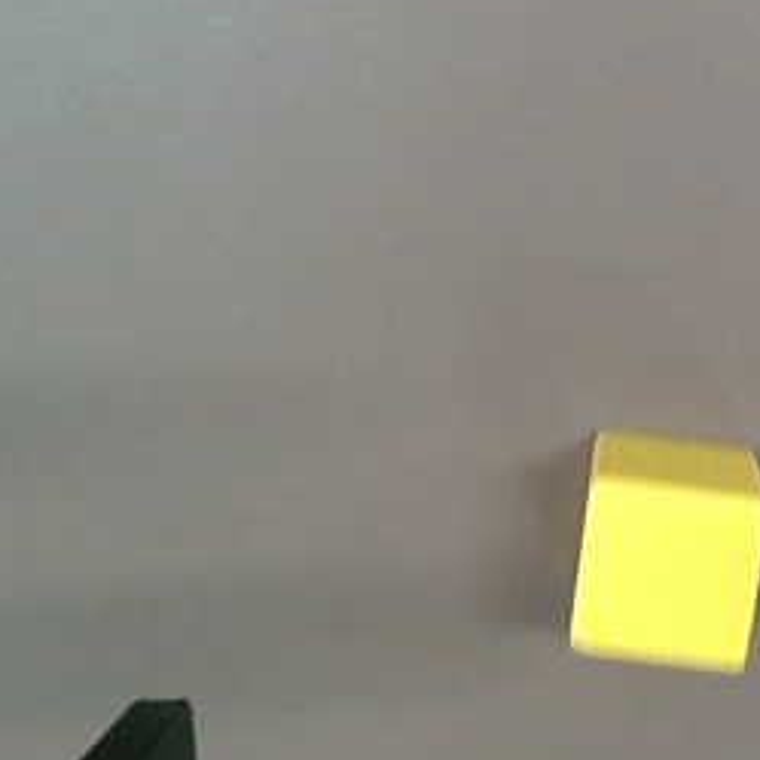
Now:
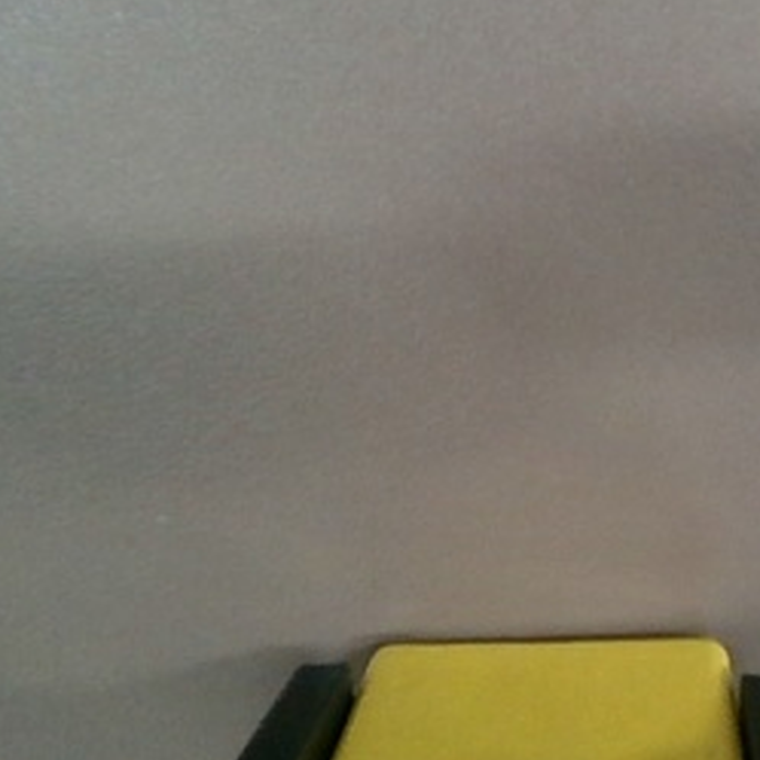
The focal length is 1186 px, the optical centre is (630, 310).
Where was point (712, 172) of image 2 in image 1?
[718, 238]
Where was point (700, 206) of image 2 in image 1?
[713, 251]
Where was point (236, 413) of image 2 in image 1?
[519, 332]
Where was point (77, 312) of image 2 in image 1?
[459, 289]
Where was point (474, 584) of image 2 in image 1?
[614, 410]
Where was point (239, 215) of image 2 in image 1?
[527, 251]
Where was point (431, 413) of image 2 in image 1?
[599, 335]
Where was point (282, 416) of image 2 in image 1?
[538, 334]
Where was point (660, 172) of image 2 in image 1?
[697, 237]
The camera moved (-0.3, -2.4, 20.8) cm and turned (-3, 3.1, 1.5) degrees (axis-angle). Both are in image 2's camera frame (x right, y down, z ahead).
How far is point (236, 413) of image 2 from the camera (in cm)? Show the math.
Match in image 1: (519, 332)
Lens distortion: small
Without the rotation = (519, 332) rotated by (3, -3.1, -1.5) degrees = (454, 274)
Disparity in x = 454 − 236 = 218 px
Pixels from centre = 454 − 630 = -176 px
Depth = (focal length × move right − pixels from centre × move ahead) / disparity = (1186 × (-0.3) − (-176) × 20.8) / 218 = (-355.8 − (-3660.8)) / 218 = 3305 / 218 = 15.2 cm
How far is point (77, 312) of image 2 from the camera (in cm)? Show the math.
Match in image 1: (459, 289)
Lens distortion: small
Without the rotation = (459, 289) rotated by (3, -3.1, -1.5) degrees = (391, 232)
Disparity in x = 391 − 77 = 314 px
Pixels from centre = 391 − 630 = -239 px
Depth = (focal length × move right − pixels from centre × move ahead) / disparity = (1186 × (-0.3) − (-239) × 20.8) / 314 = (-355.8 − (-4971.2)) / 314 = 4615.4 / 314 = 14.7 cm
